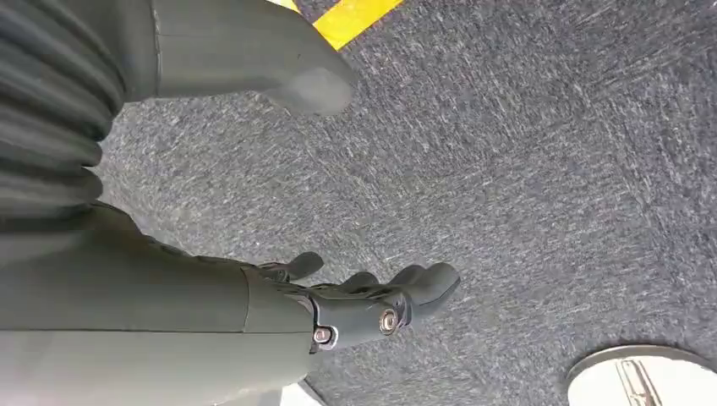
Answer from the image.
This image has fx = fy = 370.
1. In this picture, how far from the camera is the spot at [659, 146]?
52.9 centimetres
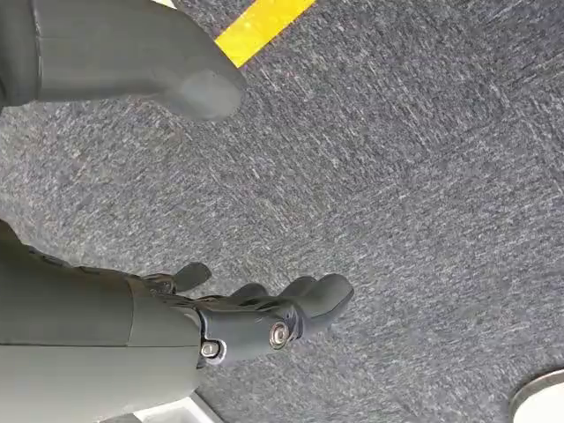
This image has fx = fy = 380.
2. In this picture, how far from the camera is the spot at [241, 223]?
70.9 centimetres
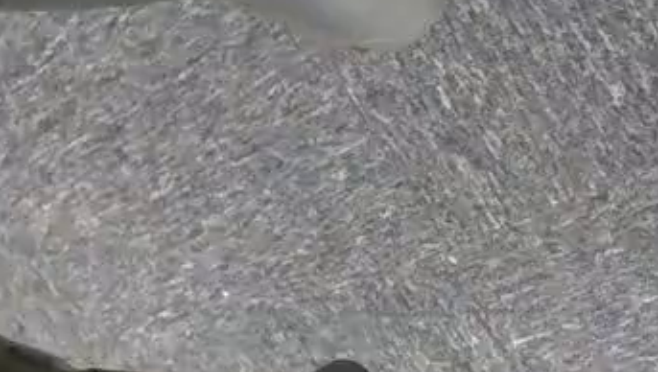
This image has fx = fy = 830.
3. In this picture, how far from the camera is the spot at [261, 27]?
70.0 centimetres
